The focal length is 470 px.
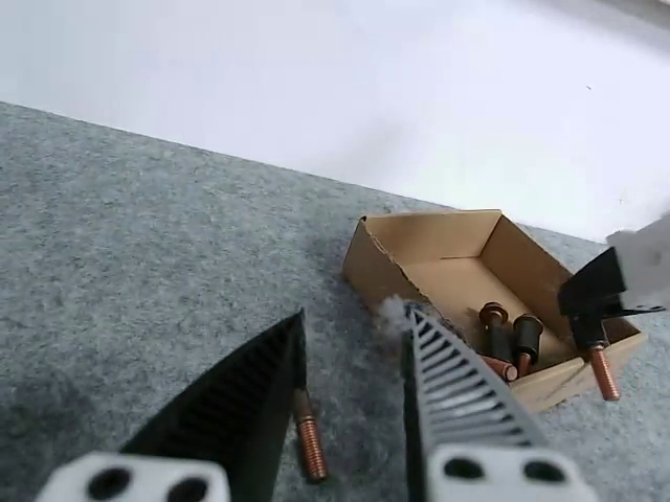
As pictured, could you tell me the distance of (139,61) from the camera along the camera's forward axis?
15.77 inches

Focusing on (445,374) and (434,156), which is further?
(434,156)

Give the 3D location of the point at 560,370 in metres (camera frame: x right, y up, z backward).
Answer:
(0.126, -0.067, -0.265)

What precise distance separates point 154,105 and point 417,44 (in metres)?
0.238

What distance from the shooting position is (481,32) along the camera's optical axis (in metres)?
0.408

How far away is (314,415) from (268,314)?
7.6cm

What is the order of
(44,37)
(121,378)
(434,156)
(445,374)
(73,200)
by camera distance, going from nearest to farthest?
(445,374) < (121,378) < (73,200) < (44,37) < (434,156)

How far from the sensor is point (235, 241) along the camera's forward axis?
0.354 meters

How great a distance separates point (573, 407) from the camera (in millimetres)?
318

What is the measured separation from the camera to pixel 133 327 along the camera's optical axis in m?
0.262

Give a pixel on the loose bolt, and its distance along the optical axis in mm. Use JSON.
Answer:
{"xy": [307, 440], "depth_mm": 232}

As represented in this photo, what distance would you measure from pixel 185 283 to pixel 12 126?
22.8cm

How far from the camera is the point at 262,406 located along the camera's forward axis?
0.093 meters

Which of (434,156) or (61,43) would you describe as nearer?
(61,43)

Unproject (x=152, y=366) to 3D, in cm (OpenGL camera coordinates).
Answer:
(-9.5, -6.0, -24.6)

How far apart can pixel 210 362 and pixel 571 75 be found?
0.401 meters

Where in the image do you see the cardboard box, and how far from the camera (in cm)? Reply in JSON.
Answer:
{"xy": [366, 267], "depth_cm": 33.1}

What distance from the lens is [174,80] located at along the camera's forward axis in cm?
41.2

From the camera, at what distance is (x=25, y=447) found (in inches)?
7.74
